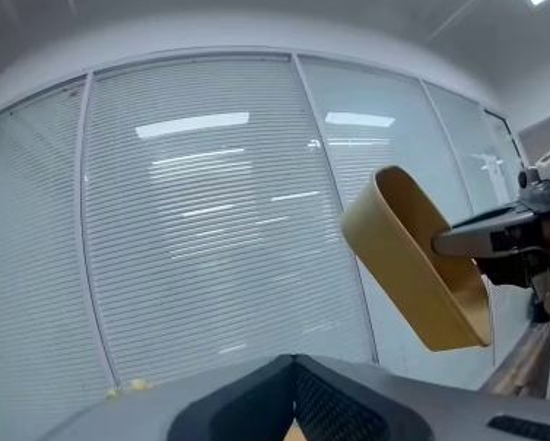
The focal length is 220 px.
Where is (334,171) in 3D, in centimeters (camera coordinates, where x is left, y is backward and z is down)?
(-27.6, -100.2, -23.2)

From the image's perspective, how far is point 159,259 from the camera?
29.76 inches

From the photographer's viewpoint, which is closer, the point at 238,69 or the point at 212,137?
the point at 212,137

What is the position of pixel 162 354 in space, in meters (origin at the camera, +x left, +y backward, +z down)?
(0.419, -0.671, 0.474)

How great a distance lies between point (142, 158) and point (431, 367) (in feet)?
5.73

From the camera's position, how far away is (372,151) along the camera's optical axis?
42.88 inches

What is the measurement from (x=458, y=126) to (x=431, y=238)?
1.94 metres

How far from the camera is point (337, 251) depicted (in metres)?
0.92

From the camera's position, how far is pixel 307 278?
0.86 m

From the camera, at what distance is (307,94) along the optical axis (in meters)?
1.07

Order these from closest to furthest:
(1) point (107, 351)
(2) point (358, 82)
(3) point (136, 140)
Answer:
(1) point (107, 351) → (3) point (136, 140) → (2) point (358, 82)

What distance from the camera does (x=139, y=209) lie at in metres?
0.78

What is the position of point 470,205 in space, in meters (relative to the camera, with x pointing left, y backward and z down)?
(-1.341, -1.206, -0.144)

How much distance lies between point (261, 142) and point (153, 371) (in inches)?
40.13

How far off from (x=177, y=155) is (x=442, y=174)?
4.928 ft

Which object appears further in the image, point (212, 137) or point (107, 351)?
point (212, 137)

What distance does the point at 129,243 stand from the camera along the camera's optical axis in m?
0.74

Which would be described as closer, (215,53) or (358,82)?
(215,53)

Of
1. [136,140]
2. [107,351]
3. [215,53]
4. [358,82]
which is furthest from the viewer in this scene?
[358,82]

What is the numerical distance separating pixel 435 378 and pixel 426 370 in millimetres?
118

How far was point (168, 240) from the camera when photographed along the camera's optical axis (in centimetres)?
78.0

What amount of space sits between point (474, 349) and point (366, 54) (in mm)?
2143

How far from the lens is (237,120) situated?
3.150ft
